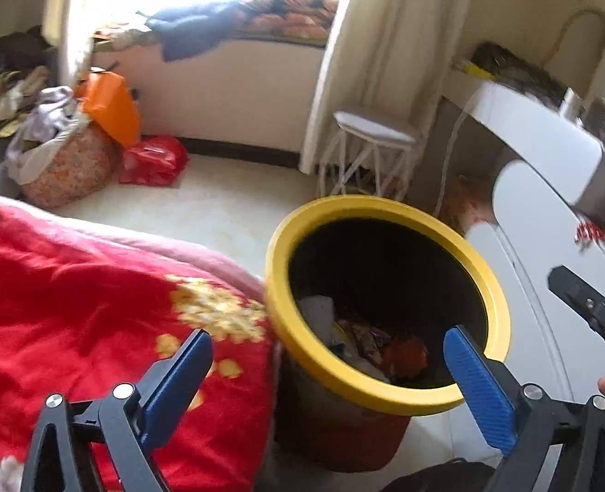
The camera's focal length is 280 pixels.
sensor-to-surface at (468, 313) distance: 30.3 centimetres.
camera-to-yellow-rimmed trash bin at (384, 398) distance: 17.1 centimetres.
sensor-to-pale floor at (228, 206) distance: 118.1 centimetres.
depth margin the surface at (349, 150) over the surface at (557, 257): 68.7 centimetres.
